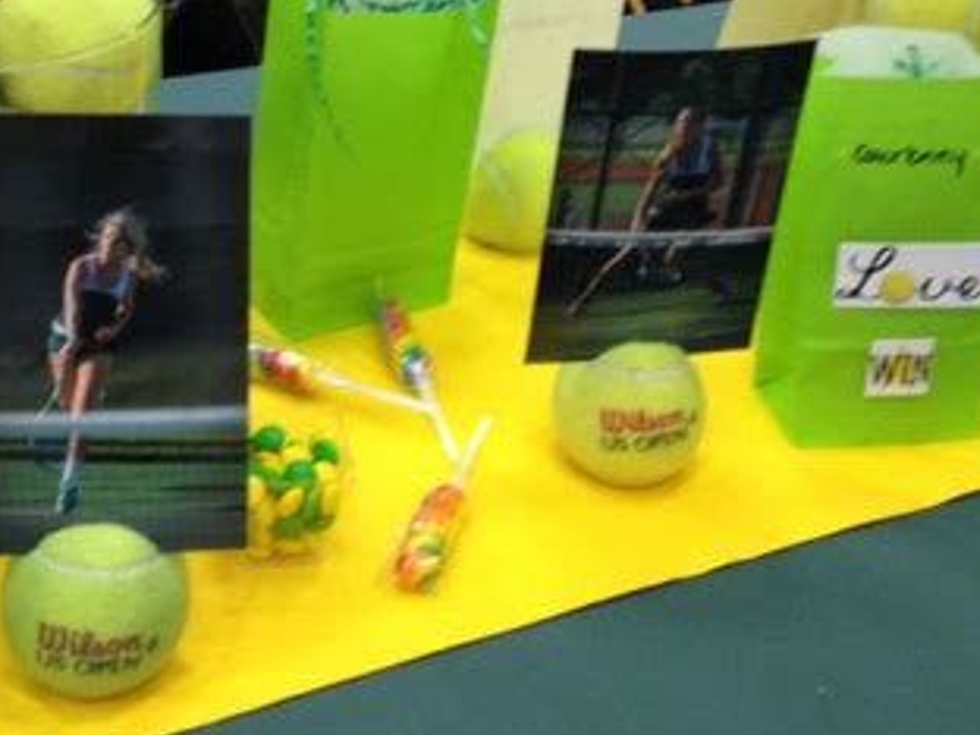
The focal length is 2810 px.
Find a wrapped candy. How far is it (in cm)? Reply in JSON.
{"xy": [318, 378], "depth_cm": 118.1}
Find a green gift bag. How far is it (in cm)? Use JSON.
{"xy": [890, 243], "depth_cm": 114.3}
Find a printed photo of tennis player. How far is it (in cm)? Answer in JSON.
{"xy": [102, 328], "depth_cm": 101.4}
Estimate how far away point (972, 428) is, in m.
1.185
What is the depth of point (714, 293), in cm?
117.4
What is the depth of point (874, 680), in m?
1.045
